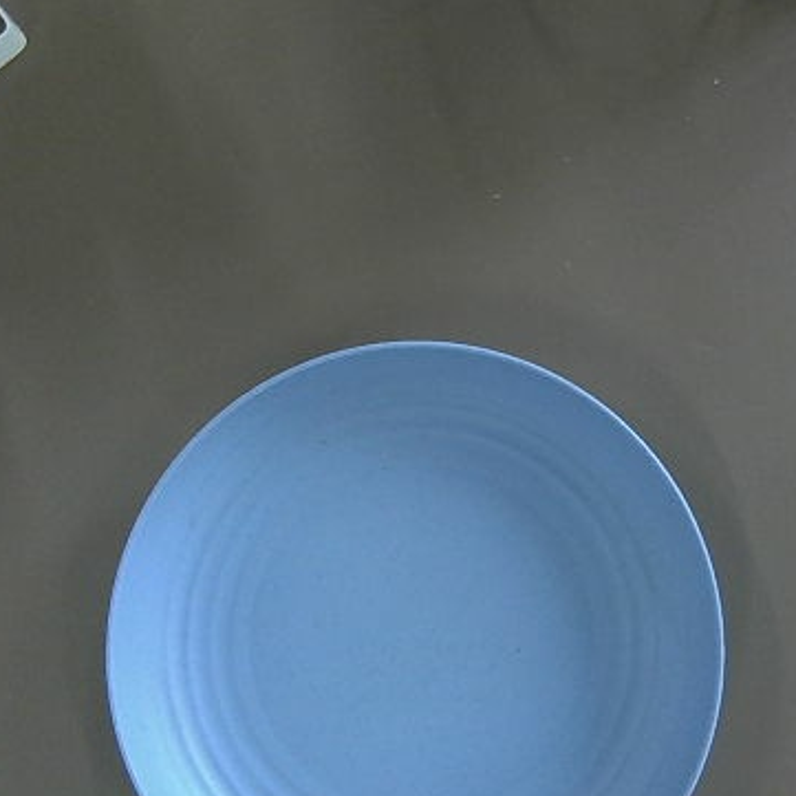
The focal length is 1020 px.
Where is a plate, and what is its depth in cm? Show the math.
Pixel: (417, 627)
Edge pixels: (106, 652), (722, 652)
Apparent size = 722 − 106 = 616 px
True size ≈ 22.9 cm
Depth = focal length × true size ÷ apparent size = 1020 × 22.9 ÷ 616 = 37.9 cm
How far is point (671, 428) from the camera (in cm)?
40.9
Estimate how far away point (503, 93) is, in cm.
42.3
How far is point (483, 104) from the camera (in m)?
0.422
